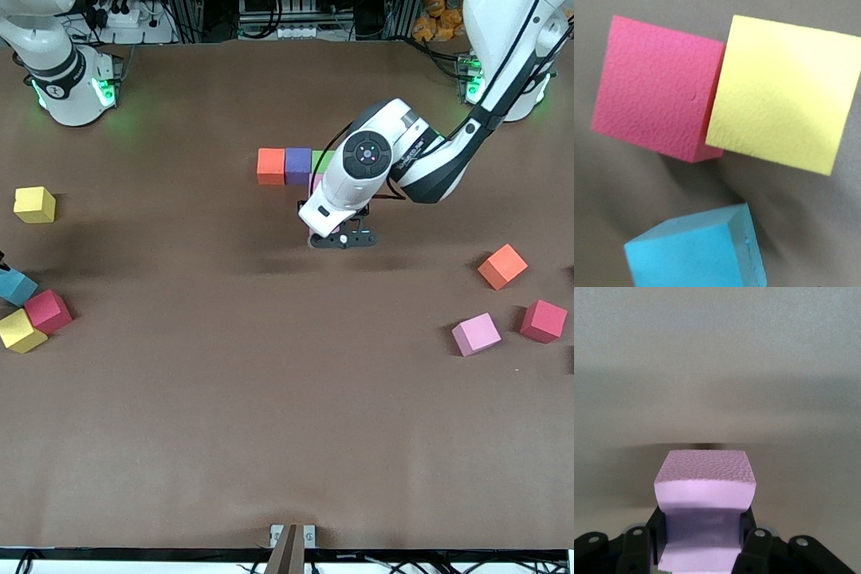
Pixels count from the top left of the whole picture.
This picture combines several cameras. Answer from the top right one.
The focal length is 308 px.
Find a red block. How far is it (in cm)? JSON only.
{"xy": [657, 89], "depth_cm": 15.0}
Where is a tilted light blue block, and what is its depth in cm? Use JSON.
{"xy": [697, 275], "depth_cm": 15.5}
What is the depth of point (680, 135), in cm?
15.1
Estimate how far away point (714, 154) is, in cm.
18.8
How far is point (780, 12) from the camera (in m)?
0.19
